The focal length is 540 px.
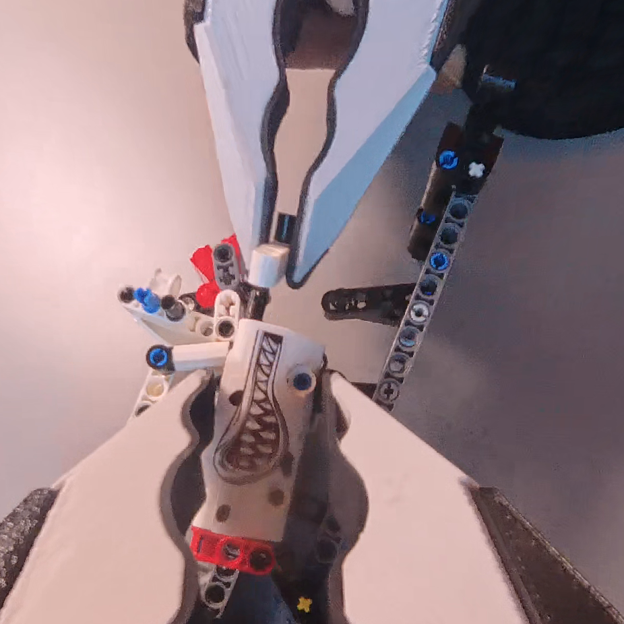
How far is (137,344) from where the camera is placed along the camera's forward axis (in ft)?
0.80

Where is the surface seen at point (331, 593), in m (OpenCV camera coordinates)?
(0.003, 0.040, 0.070)

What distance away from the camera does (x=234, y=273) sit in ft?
0.55

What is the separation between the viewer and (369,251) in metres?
0.25

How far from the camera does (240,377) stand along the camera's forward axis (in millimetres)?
142

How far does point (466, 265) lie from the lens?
23.8cm

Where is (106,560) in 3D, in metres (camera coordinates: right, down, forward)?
(-0.031, 0.037, 0.072)

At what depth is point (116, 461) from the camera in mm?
96

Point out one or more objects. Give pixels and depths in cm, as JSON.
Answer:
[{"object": "lego build", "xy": [252, 442], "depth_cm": 13.7}, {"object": "grey table", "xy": [52, 211], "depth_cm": 28.6}]

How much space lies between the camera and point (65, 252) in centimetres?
27.4

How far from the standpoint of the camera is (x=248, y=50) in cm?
16.3
